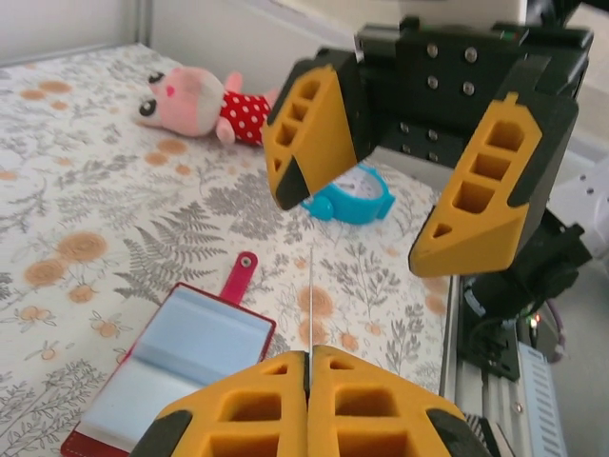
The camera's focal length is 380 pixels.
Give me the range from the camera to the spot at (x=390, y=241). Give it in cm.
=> 52.3 cm, roughly.
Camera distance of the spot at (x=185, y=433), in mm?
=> Looks like 57 mm.
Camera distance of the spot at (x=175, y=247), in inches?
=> The spot at (x=175, y=247) sits about 15.6 in away.
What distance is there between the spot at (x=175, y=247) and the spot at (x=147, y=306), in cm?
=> Around 7.9 cm.
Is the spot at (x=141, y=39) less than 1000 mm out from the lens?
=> Yep
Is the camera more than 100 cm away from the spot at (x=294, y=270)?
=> Nope
